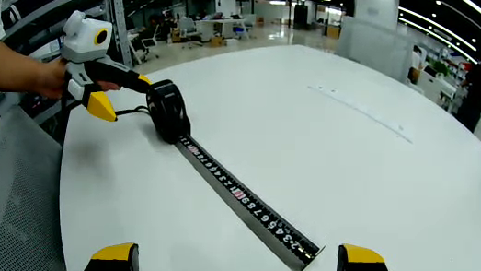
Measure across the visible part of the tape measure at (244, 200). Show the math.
True size ≈ 2.9 cm
Edge pixels: (234, 212), (252, 192)
Size in pixels = √((252 − 234)² + (212 − 192)²) = 27 px
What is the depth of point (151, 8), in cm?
461.7
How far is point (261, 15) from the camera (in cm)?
508.2
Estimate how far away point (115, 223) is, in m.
0.17
